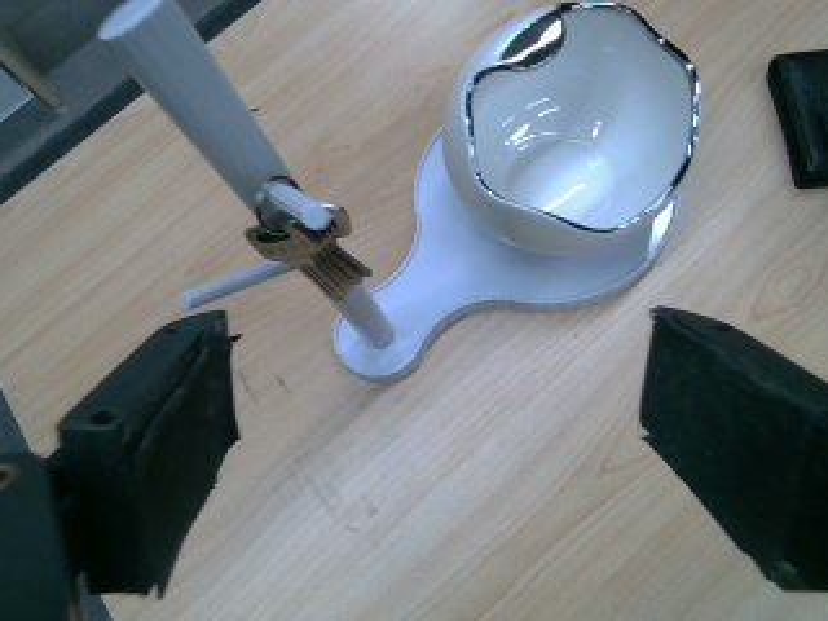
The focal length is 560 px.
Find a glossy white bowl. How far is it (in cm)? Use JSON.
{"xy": [573, 115], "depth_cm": 35.5}
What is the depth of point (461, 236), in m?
0.36
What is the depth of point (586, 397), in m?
0.33
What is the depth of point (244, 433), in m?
0.36
